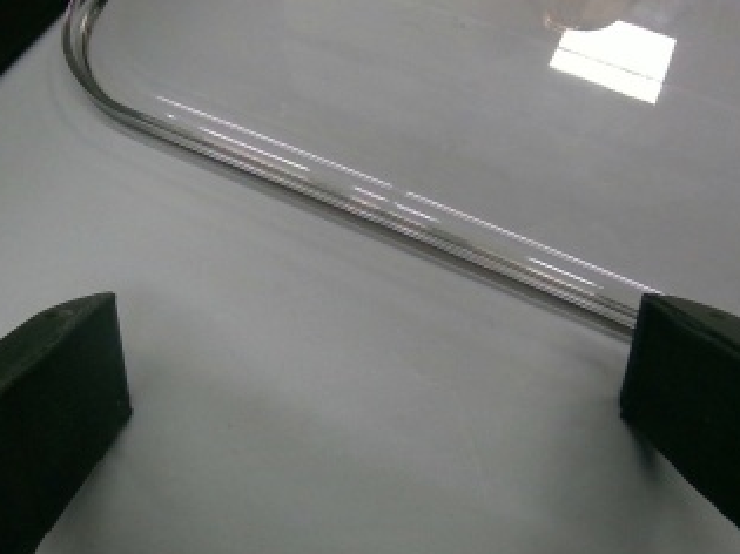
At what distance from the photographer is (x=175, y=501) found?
0.397 feet

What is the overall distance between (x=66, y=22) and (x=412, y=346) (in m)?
0.171

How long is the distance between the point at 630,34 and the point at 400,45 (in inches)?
3.33

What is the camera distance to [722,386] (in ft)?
0.267

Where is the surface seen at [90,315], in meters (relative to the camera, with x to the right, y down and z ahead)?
(-0.046, 0.006, 0.081)

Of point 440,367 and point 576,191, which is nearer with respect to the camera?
point 440,367

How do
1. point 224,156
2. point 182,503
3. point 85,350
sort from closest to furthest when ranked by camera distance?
point 85,350 < point 182,503 < point 224,156

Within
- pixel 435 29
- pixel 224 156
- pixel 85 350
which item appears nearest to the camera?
pixel 85 350

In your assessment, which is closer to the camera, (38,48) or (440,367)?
(440,367)

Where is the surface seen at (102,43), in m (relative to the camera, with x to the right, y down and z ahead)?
(-0.098, -0.086, 0.180)

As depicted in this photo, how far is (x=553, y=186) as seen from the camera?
163 mm

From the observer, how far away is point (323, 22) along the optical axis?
0.189m

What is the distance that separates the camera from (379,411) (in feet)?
0.437

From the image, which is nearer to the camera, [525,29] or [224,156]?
[224,156]

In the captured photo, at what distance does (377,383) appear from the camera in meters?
0.136

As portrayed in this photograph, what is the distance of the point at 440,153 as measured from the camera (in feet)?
0.546

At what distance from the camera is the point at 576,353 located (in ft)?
0.469

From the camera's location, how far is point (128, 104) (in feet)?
0.554

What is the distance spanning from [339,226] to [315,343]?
0.123 feet

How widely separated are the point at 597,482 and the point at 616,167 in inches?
3.78

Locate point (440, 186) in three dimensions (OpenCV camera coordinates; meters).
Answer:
(0.022, -0.028, 0.161)

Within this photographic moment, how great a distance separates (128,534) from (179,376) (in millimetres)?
39

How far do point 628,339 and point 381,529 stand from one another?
8.4 cm
